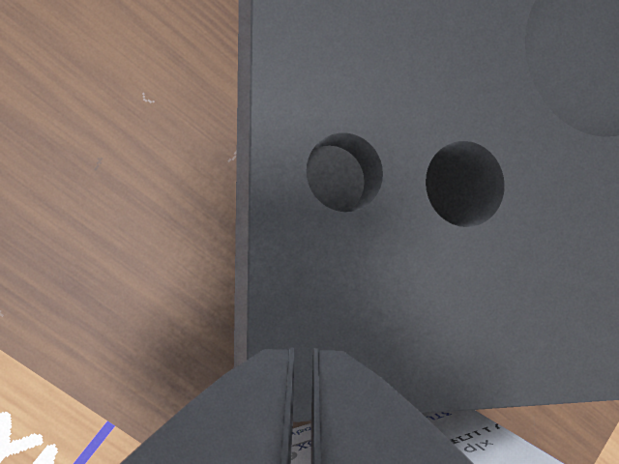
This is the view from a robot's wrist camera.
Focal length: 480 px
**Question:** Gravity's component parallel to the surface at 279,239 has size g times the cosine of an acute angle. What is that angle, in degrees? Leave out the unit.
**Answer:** 90

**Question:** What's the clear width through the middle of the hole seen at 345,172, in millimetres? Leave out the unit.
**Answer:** 21

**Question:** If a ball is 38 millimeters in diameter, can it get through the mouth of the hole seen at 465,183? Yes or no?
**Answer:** no

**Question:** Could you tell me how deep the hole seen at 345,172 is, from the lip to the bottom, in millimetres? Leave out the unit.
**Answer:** 16

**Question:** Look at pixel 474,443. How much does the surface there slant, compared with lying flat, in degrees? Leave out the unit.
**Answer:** 90

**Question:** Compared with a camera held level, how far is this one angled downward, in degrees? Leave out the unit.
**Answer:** 78

